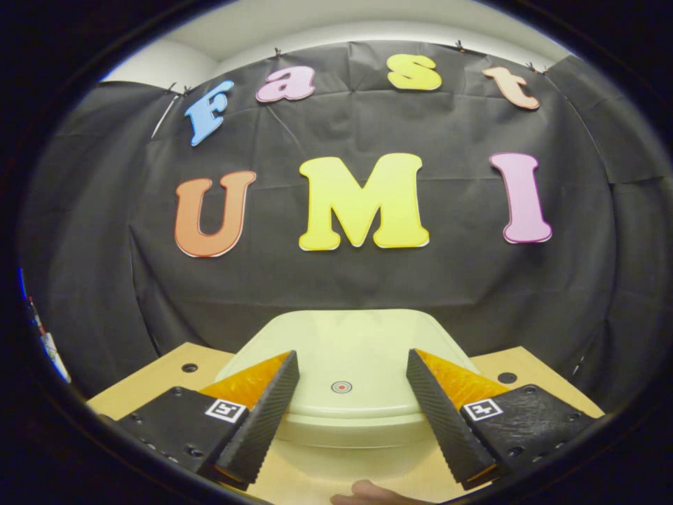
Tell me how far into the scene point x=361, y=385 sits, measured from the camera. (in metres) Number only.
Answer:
0.132
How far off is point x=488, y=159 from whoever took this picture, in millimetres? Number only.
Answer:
479
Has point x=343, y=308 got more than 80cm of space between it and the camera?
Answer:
Nope
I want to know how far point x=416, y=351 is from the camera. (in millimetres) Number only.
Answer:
139
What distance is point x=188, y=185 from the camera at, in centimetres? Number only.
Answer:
64.6
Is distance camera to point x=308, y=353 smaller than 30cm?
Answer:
Yep
